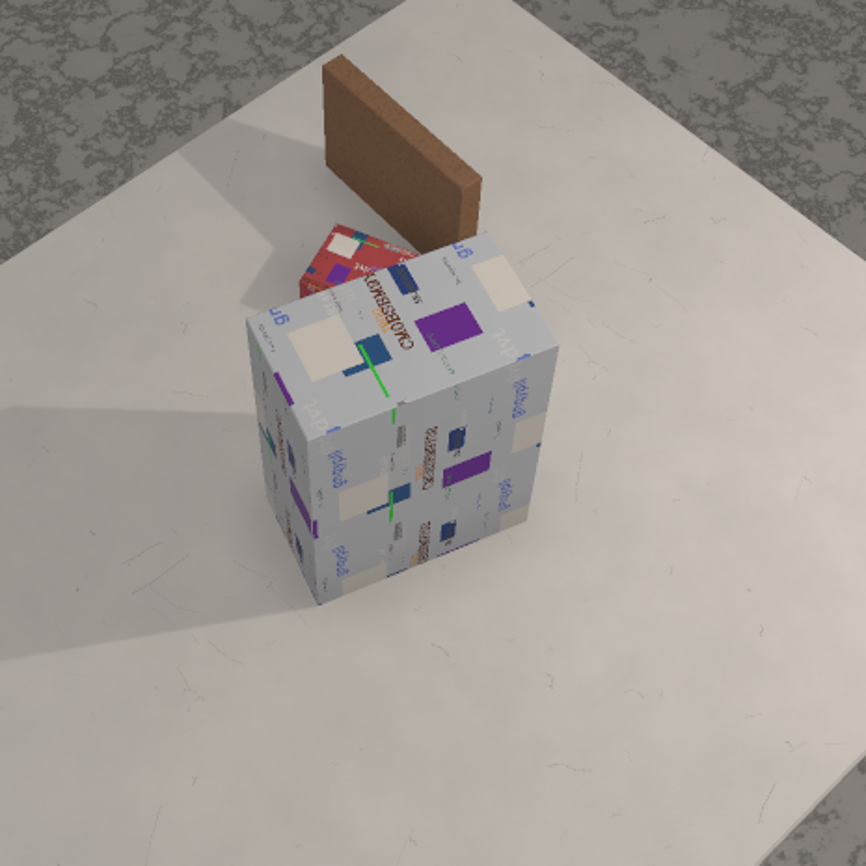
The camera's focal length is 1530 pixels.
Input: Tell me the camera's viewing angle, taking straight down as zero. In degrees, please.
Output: About 32°.
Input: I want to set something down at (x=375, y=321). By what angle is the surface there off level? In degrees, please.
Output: About 0°.
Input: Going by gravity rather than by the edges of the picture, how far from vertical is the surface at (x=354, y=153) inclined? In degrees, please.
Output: About 0°.
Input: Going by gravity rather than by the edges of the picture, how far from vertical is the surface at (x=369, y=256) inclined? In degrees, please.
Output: About 90°.
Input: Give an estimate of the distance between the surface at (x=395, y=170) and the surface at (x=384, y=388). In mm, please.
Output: About 289 millimetres.
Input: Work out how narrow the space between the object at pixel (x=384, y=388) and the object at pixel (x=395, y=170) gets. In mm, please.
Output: About 107 millimetres.
